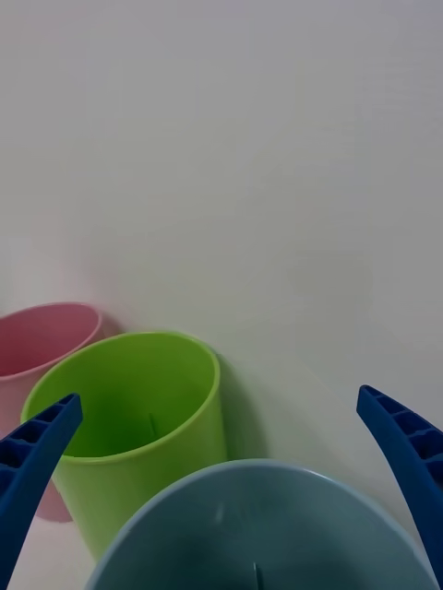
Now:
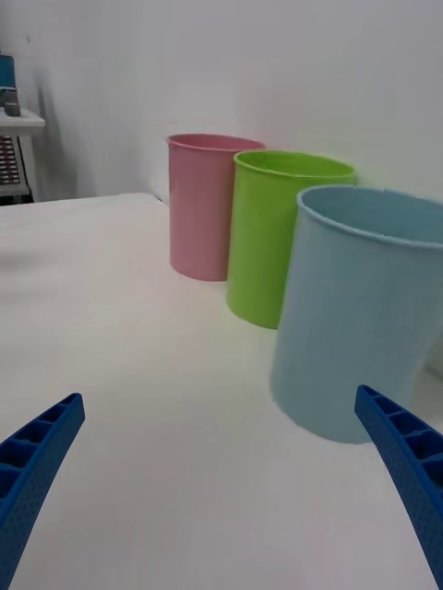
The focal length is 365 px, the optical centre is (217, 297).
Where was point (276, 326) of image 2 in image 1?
out of view
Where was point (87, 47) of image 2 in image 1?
out of view
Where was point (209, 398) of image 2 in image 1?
out of view
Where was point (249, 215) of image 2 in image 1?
[71, 498]
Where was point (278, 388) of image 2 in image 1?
out of view
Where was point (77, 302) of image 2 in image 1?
out of view
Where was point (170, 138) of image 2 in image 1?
out of view
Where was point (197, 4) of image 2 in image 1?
out of view
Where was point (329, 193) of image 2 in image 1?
[160, 510]
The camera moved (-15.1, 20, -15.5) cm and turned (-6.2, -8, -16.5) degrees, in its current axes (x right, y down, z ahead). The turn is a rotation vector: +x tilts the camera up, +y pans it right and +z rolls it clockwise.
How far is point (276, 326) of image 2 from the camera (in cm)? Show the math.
In image 1: out of view, so can't triangulate
Estimated depth ≈ 52.8 cm
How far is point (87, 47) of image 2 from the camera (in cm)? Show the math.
In image 1: out of view, so can't triangulate
Estimated depth ≈ 121.0 cm
